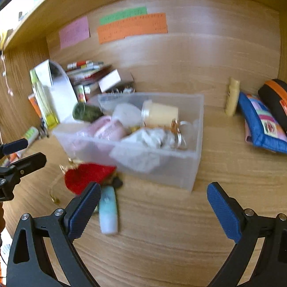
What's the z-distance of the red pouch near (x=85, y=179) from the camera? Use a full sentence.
Measured from the camera, the red pouch near (x=85, y=179) is 18.4cm away.
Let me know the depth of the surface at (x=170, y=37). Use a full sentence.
The camera sees the surface at (x=170, y=37) at a depth of 26.5cm.
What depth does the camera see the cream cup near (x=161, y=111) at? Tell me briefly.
The depth of the cream cup near (x=161, y=111) is 23.6cm.
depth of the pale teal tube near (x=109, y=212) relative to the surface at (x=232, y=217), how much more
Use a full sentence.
The depth gap between the surface at (x=232, y=217) and the farther pale teal tube near (x=109, y=212) is 10.0cm.
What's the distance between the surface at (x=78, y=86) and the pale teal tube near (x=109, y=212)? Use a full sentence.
The real-world distance between the surface at (x=78, y=86) and the pale teal tube near (x=109, y=212) is approximately 32.2cm.
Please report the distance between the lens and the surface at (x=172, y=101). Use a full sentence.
The surface at (x=172, y=101) has a depth from the camera of 25.8cm.
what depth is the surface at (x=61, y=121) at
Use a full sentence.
Relative to the camera, the surface at (x=61, y=121) sits at a depth of 40.7cm.
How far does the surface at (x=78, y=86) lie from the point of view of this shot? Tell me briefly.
The depth of the surface at (x=78, y=86) is 32.0cm.
